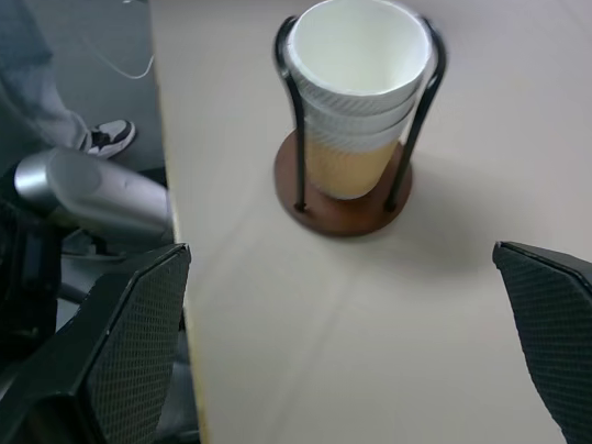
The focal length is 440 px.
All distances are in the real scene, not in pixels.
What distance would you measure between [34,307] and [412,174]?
341 millimetres

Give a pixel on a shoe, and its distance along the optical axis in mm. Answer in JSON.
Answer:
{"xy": [111, 137], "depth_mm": 1193}

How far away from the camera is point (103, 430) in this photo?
0.199 feet

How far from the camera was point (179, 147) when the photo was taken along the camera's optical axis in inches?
13.69

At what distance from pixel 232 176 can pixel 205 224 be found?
0.045 m

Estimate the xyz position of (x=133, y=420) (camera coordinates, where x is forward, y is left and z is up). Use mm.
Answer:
(69, 26, -32)

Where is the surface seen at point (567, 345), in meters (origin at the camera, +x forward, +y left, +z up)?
(0.077, -0.048, -0.022)

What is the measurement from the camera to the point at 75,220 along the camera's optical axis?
0.452 meters

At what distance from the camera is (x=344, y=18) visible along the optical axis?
0.226 meters

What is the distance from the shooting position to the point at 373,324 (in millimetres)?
283

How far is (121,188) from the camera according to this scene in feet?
1.617

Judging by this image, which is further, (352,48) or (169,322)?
(352,48)

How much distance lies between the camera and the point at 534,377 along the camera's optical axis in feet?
0.290

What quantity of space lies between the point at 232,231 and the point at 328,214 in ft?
0.231

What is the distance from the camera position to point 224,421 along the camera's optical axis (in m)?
0.259

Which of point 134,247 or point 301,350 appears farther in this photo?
point 134,247

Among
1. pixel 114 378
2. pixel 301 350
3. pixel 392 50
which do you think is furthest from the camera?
pixel 301 350

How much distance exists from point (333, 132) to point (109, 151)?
1.112 meters
